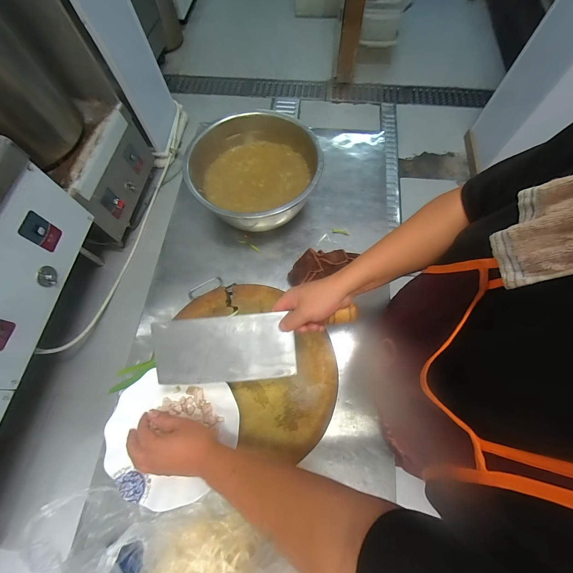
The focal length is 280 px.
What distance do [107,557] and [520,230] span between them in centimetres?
67.8

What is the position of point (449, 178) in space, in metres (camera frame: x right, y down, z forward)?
(1.072, -0.711, 1.798)

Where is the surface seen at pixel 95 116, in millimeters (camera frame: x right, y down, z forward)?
(-1049, -939, 1536)

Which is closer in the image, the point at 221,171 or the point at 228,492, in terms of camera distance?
the point at 228,492

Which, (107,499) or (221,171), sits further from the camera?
(221,171)

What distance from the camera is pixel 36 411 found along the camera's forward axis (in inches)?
53.24

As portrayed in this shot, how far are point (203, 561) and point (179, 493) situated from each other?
10.3cm

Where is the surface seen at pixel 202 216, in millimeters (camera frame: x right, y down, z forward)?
(-229, -190, 752)

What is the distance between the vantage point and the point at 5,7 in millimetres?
1119

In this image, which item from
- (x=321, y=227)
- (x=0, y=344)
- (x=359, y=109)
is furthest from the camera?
(x=359, y=109)

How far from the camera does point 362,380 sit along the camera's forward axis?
23.99 inches

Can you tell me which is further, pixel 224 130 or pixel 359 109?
pixel 359 109

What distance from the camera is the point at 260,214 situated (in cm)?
60.6

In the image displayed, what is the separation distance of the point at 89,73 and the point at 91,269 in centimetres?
103.5

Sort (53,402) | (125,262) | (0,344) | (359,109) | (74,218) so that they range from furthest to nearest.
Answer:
(359,109), (125,262), (53,402), (74,218), (0,344)

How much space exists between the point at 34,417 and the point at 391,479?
5.473ft

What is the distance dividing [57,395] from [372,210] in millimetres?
1721

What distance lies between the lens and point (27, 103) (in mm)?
1189

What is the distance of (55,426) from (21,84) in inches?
62.16

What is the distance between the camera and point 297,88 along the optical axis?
93.20 inches

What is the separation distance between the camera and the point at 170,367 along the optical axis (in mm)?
452

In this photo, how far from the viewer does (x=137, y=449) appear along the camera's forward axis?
0.419 metres

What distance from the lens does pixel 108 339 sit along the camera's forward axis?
154.0cm
